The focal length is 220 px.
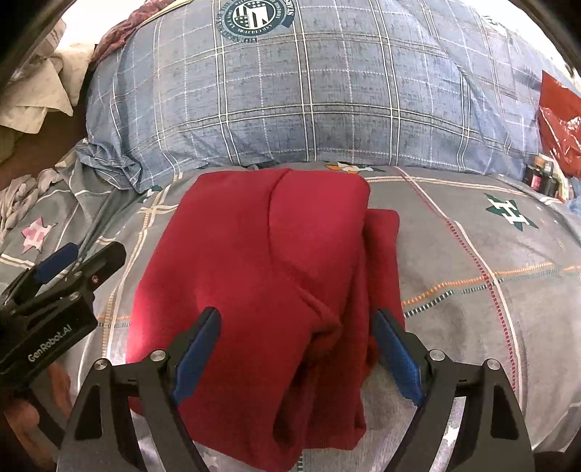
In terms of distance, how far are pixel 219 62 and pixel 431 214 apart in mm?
446

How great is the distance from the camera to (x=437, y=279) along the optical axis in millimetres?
174

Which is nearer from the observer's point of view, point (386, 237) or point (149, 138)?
point (386, 237)

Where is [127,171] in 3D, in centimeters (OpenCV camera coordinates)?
(-39.6, -18.2, 39.7)

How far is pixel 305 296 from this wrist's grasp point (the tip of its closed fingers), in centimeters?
1.1

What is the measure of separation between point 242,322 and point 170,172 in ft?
1.45

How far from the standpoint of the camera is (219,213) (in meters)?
0.19

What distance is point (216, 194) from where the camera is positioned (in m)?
0.21

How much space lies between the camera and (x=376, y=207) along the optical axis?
0.26 m

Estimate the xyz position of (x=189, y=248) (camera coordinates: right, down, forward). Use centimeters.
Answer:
(-8.6, 0.0, 16.9)

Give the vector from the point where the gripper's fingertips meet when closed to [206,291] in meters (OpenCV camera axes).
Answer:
(-0.061, -0.007, 0.012)

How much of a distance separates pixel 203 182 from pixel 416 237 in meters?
0.25

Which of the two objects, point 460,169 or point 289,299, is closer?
point 289,299

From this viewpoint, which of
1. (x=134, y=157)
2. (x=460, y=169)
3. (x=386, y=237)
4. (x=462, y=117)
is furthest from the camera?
(x=134, y=157)

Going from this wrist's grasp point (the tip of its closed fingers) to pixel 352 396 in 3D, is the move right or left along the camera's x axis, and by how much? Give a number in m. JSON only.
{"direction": "right", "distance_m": 0.032}

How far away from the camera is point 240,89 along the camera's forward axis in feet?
1.06

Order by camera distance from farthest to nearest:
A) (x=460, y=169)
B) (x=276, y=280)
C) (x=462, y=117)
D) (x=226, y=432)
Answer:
(x=460, y=169), (x=462, y=117), (x=276, y=280), (x=226, y=432)

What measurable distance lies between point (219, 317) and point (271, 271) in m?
0.05

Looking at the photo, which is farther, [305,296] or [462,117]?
[462,117]

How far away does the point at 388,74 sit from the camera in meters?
0.28

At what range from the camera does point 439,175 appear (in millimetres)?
322

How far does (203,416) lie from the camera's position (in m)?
0.09

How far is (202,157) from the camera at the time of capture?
39.0 centimetres

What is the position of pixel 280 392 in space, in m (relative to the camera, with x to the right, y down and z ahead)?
(-0.007, 0.074, 0.098)

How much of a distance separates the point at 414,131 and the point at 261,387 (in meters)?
0.44

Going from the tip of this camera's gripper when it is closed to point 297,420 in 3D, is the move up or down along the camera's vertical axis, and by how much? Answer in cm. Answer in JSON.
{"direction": "down", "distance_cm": 6.0}

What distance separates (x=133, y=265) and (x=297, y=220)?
0.24 meters
